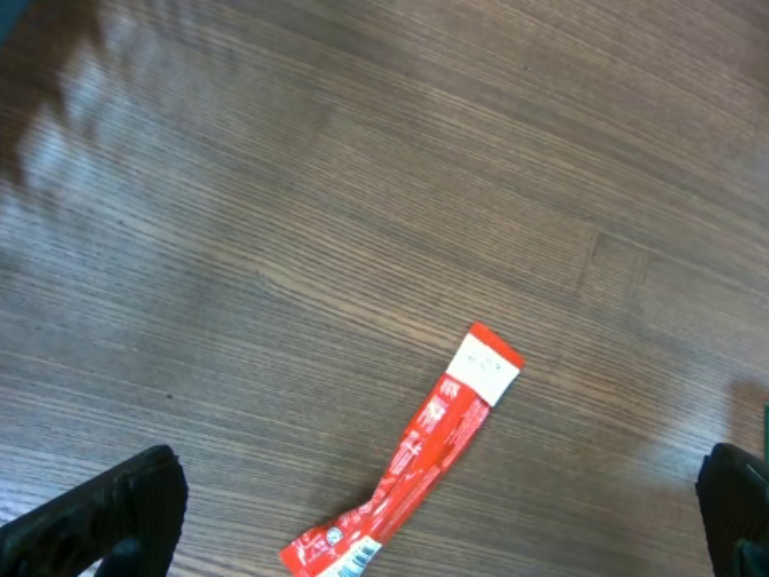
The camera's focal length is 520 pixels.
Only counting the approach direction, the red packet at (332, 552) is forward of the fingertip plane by 9.0 centimetres.
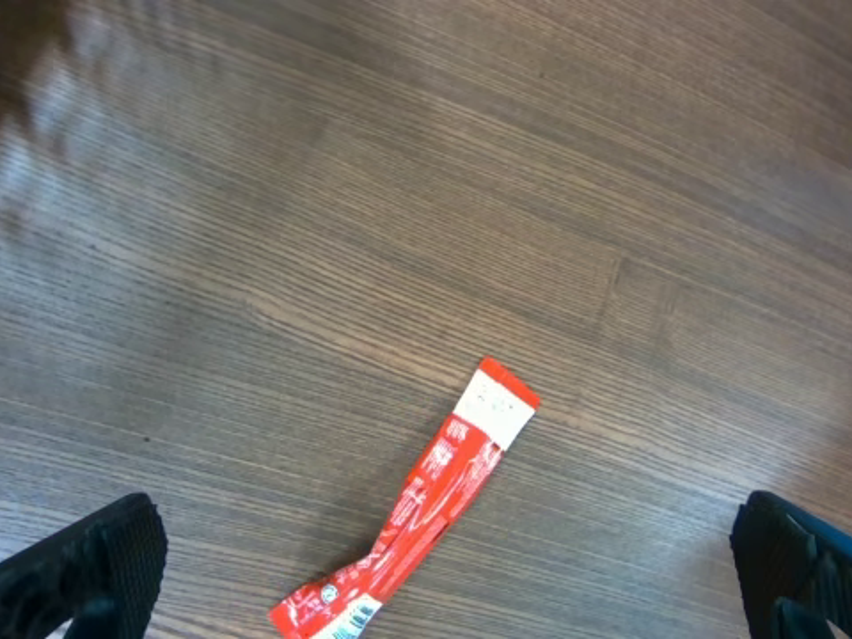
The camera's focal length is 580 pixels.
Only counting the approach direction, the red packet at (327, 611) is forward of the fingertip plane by 9.1 centimetres.
